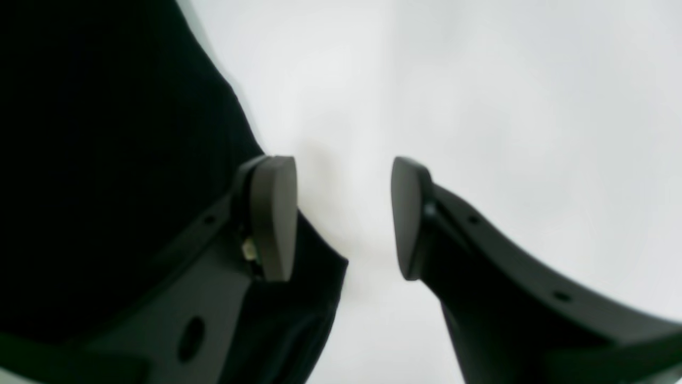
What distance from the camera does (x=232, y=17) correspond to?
0.181 m

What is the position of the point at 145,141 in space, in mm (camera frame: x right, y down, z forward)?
(-105, -27, 155)

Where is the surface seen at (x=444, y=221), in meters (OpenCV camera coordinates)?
(0.029, 0.008, 0.082)

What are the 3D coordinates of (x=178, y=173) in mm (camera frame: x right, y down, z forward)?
(-88, -10, 156)

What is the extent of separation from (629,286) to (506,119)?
0.116 metres

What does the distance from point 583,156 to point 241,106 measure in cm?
20.4

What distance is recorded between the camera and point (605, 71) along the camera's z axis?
0.173 meters

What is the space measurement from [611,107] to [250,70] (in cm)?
21.7

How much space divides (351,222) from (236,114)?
0.093 meters

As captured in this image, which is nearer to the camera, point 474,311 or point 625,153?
point 474,311

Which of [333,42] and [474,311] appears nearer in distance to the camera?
[474,311]

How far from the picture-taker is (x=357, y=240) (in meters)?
0.169

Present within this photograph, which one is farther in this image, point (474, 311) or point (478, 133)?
point (478, 133)

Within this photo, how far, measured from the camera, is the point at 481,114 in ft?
0.566

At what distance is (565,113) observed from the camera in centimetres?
17.1

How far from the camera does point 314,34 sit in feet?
0.587

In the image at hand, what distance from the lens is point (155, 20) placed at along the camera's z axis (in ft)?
0.581

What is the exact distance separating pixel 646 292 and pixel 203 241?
0.228 metres

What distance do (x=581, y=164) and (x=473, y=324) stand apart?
0.152 m

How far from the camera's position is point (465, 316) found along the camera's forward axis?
0.246ft

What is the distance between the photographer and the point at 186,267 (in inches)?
2.56
